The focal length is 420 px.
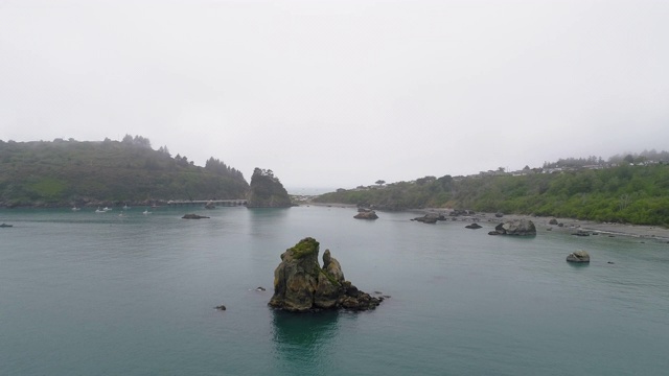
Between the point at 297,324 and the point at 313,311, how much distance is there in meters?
4.13

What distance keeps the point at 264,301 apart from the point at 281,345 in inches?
601

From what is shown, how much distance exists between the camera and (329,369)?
129ft

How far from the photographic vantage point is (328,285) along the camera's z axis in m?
55.9

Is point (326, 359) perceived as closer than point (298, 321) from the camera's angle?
Yes

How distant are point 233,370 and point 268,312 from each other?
1538 centimetres

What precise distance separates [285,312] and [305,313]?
8.63 ft

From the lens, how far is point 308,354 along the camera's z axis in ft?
139

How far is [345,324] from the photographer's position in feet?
165

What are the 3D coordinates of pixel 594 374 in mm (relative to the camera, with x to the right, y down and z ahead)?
(24018, 17253, 38406)

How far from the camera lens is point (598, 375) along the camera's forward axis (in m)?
38.2

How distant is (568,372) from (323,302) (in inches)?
1111

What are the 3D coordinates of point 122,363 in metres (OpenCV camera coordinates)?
(-20.24, 16.84, 39.72)

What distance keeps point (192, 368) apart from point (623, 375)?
39.9 m

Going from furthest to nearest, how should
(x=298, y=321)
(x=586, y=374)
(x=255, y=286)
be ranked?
(x=255, y=286) > (x=298, y=321) > (x=586, y=374)

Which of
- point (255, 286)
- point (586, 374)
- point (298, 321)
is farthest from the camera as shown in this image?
point (255, 286)

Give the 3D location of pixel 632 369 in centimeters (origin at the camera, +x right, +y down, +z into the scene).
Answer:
(2847, 1730, 3962)

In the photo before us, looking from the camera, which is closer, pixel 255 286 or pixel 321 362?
pixel 321 362

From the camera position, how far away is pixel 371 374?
38.2m

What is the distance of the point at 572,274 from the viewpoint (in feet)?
254

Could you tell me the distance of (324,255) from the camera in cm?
6262

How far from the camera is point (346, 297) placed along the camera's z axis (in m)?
57.0
